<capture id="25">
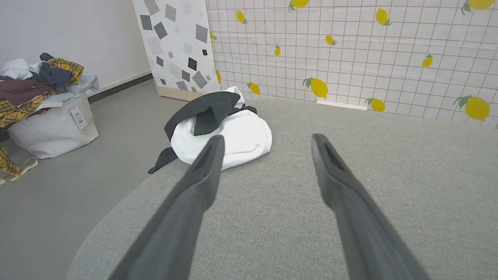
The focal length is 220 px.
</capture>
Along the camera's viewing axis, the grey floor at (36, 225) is 0.809 m out.
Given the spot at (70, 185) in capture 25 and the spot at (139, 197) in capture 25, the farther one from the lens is the spot at (70, 185) in capture 25.
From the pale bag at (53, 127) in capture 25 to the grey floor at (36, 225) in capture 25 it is 0.463 m.
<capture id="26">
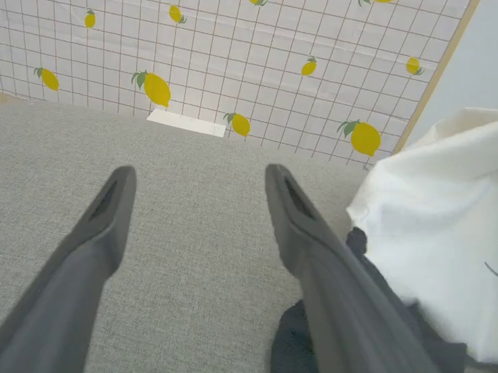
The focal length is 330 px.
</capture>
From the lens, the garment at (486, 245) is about 0.291 m away.
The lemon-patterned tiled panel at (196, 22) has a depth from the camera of 0.823 m.
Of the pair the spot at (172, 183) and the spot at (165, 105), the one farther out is the spot at (165, 105).
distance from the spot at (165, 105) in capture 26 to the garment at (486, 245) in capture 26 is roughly 0.846 m
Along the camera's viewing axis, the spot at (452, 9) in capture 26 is 0.796 m out.
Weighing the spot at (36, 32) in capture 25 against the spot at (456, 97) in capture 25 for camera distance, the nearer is the spot at (456, 97) in capture 25.
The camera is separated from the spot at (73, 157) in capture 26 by 0.329 m.
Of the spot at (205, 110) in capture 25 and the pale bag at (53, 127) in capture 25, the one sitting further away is the pale bag at (53, 127) in capture 25.
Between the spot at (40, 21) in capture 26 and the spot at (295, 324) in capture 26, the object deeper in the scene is the spot at (40, 21) in capture 26.
